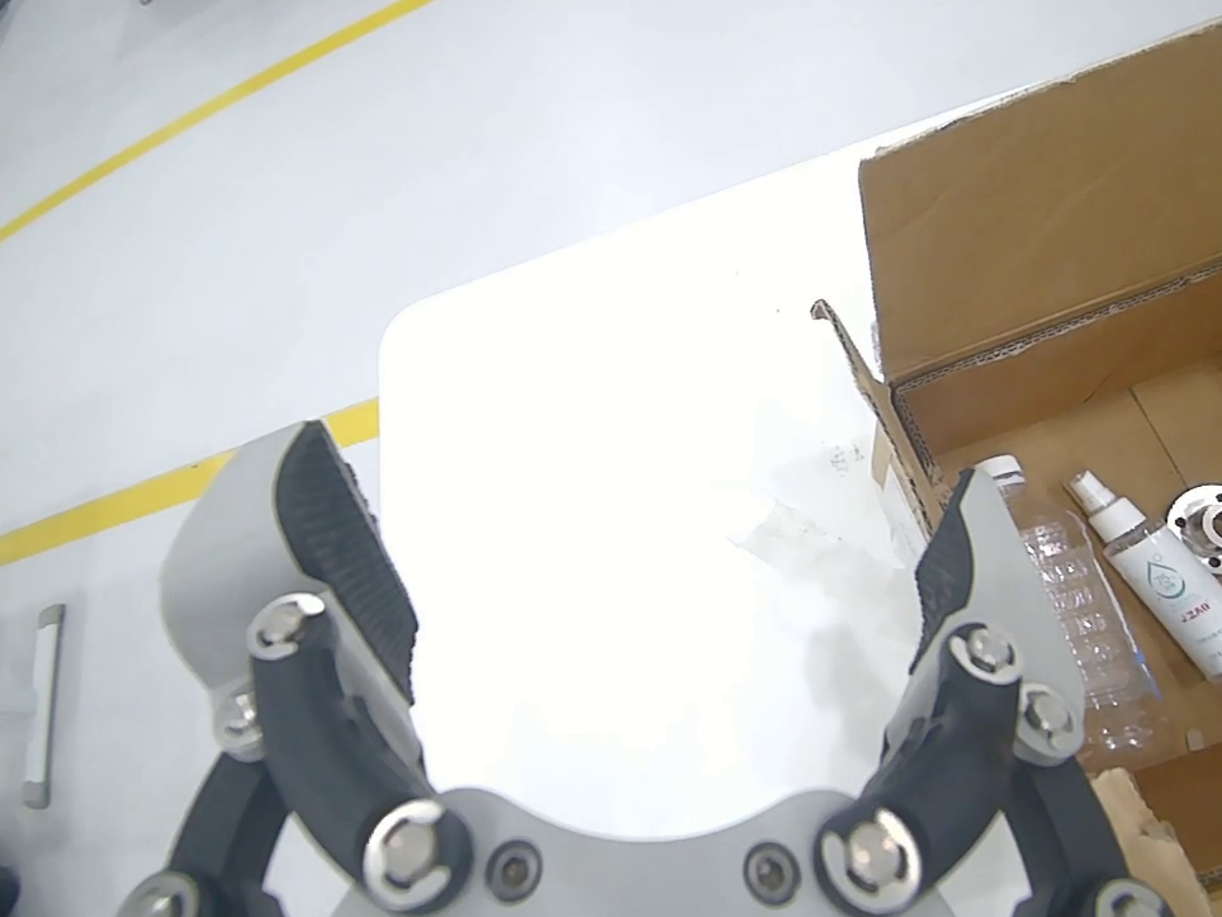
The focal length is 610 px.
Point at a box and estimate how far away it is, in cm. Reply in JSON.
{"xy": [1196, 259], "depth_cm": 26.8}
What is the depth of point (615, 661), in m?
0.455
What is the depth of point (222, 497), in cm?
9.0
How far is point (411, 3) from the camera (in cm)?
189.9
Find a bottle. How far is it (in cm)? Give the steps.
Pixel: (1168, 576)
Endpoints: (1138, 594), (1189, 550)
Size in pixels = √((1189 - 1138)² + (594 - 550)²) = 67 px
Physical size ≈ 3.8 cm
Distance = focal length × physical size / size in pixels = 610 × 3.8 / 67 = 34.6 cm
